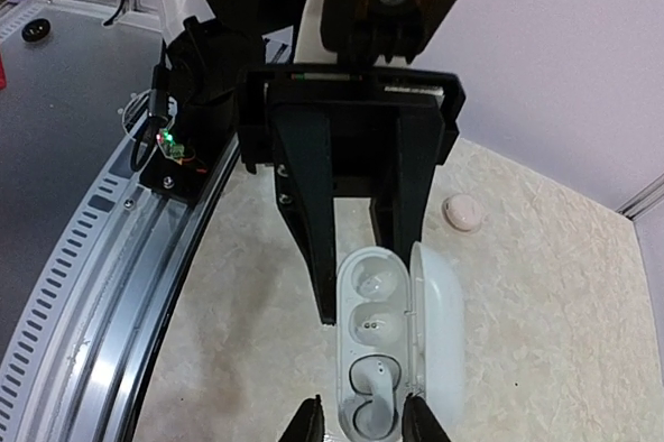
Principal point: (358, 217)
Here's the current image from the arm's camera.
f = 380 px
Operator: How far and in which direction is the lid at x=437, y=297 from the gripper's fingertips? Give it as x, y, z in cm using camera axes x right, y up, z backward.
Robot: (2.1, 3.0, -1.1)
